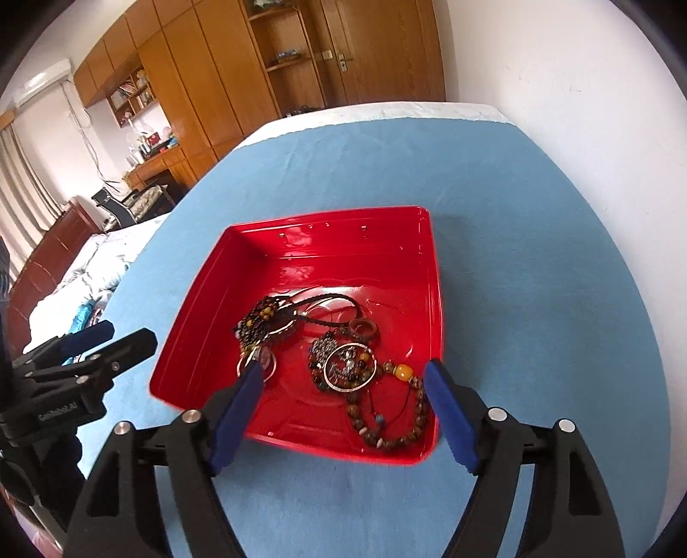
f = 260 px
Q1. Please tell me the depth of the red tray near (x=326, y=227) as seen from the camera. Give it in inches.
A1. 10.8 in.

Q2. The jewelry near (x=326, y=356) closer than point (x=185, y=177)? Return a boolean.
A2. True

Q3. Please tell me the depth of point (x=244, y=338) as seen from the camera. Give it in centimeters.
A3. 23.7 cm.

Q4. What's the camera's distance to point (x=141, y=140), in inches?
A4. 80.3 in.

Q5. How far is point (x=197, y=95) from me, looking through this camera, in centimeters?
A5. 141.9 cm.

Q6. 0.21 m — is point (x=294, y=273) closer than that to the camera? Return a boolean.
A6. False

